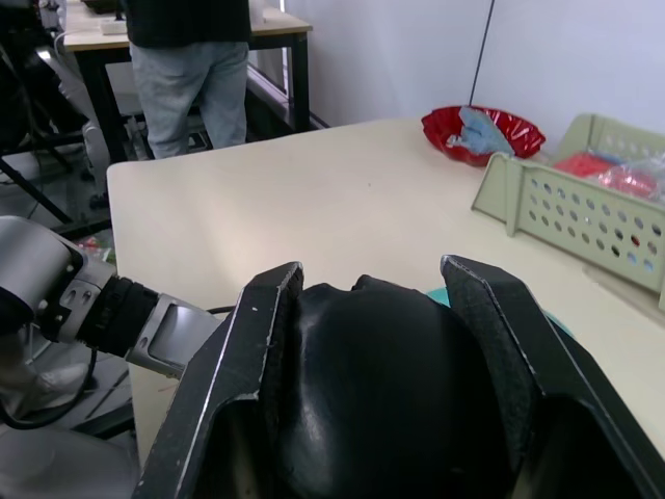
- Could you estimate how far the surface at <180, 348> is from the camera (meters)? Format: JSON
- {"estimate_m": 0.335}
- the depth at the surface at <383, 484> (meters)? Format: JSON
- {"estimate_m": 0.061}
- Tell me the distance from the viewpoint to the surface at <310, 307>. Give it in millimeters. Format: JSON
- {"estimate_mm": 82}
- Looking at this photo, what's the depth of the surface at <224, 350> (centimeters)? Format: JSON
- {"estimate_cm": 6.6}
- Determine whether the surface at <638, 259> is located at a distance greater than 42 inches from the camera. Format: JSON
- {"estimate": false}
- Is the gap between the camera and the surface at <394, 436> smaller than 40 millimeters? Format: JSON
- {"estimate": false}
